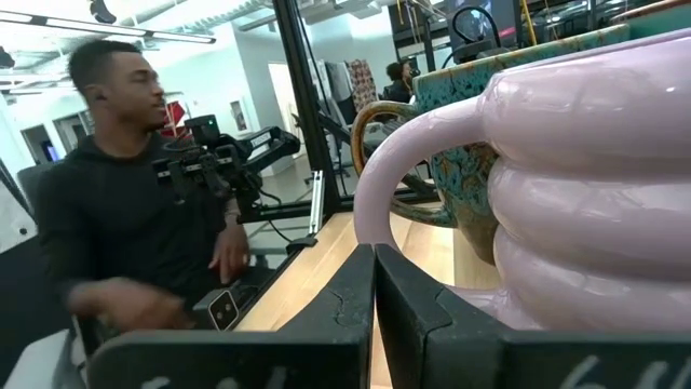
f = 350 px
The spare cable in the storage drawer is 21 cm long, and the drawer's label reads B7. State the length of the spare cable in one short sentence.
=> The spare cable is 21 cm long.
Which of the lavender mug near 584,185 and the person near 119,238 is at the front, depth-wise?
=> lavender mug
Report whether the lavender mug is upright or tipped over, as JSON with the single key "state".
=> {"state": "upright"}
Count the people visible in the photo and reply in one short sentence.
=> There are two people visible.
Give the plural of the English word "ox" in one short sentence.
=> The plural of "ox" is "oxen".
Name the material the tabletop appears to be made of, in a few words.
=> Light-coloured wood
